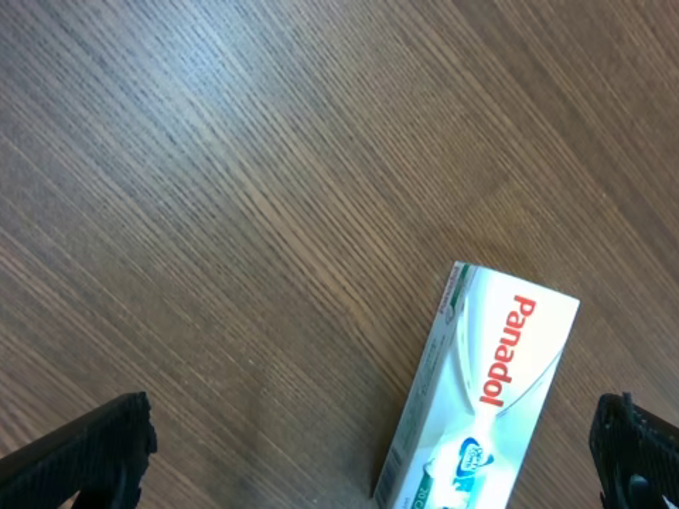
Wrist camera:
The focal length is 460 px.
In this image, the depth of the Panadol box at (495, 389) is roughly 18.6 centimeters.
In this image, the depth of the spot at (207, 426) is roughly 20.0 centimeters.
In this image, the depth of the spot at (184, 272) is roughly 19.4 centimeters.
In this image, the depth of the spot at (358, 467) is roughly 20.8 centimeters.
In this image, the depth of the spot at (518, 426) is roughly 18.9 centimeters.
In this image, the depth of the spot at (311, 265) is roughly 19.9 centimeters.
